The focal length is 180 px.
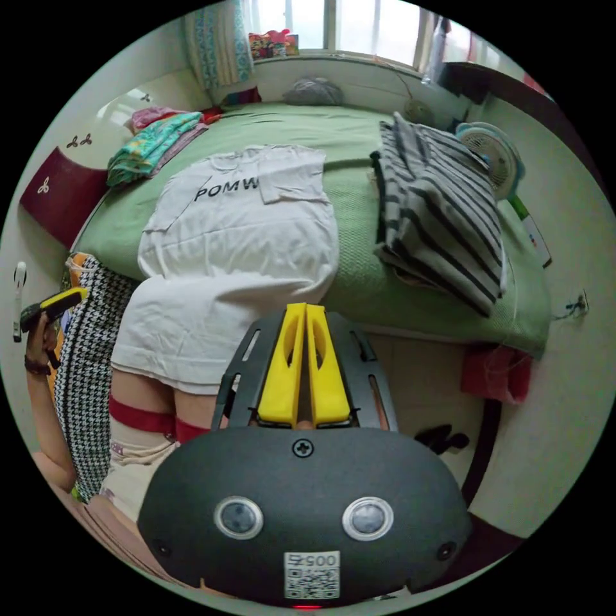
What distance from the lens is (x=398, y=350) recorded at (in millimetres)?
650

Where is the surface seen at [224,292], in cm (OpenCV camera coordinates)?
(-13.1, -3.0, 26.7)

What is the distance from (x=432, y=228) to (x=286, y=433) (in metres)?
0.206

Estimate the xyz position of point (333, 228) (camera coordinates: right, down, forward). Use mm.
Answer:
(46, -143, 290)

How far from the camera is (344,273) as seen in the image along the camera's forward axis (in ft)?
0.922

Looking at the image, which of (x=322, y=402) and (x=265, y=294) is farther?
(x=265, y=294)

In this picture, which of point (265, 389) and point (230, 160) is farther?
point (230, 160)

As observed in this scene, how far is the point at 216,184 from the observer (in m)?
0.347

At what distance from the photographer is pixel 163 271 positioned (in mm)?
321

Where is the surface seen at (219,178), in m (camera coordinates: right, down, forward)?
(-0.226, -0.345, 0.357)

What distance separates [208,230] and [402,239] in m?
0.348

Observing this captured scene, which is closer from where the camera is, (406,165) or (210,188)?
(406,165)

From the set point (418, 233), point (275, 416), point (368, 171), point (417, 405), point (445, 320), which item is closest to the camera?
point (275, 416)

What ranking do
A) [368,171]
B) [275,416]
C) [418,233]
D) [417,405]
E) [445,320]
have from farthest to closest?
[417,405]
[368,171]
[445,320]
[418,233]
[275,416]

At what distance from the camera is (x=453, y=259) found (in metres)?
0.164

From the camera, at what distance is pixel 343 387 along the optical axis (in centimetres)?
6.8

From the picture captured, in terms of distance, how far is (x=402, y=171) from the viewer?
160mm

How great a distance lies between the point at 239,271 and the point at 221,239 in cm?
8.0

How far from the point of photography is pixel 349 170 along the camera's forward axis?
35.0cm

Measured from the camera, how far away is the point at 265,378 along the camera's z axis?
0.072 metres

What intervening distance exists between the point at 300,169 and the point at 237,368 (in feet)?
1.433

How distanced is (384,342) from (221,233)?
2.137ft

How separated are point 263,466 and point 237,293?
10.35 inches
